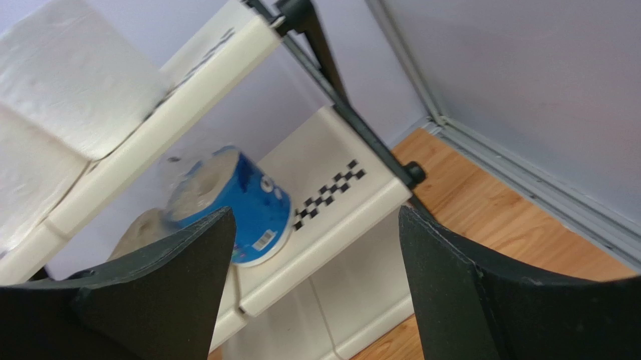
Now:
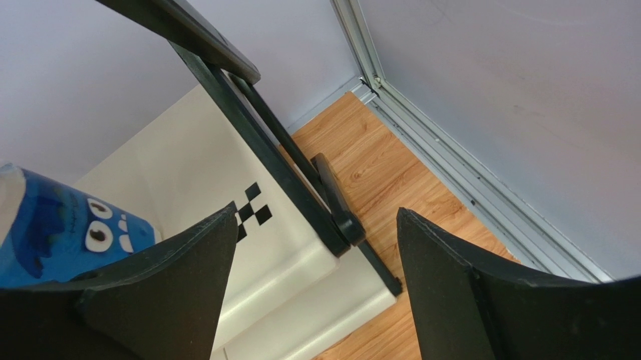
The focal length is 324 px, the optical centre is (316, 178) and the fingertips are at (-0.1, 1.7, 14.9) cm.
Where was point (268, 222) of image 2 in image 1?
[363, 177]
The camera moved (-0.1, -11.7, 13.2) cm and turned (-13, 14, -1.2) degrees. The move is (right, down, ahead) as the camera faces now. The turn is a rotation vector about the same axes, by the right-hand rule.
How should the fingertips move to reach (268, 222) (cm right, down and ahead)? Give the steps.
In image 1: (363, 177)
Lens distortion: small
Corrected for the turn = (363, 177) rotated by (13, -14, 1.2) degrees = (284, 102)
Shift in y = 102 - 222 = -120 px
Pixels from centre = 102 - 178 = -76 px
Depth = (focal length · move down - pixels from centre · move ahead) / shift = (324 · (-11.7) - (-76) · 13.2) / (-120) = (-3790.8 - (-1003.2)) / (-120) = -2787.6 / (-120) = 23.2 cm
Right of the camera = (x - centre x) · depth / focal length = (268 - 316) · 23.2 / 324 = -3.4 cm
Down from the camera = (y - centre y) · depth / focal length = (222 - 178) · 23.2 / 324 = 3.2 cm
From the fingertips = (right, down, depth) - fingertips = (-3.4, 3.2, 23.2) - (-0.1, 1.7, 14.9) = (-3.3, 1.5, 8.3) cm
Would the fingertips close on that exact spot? no
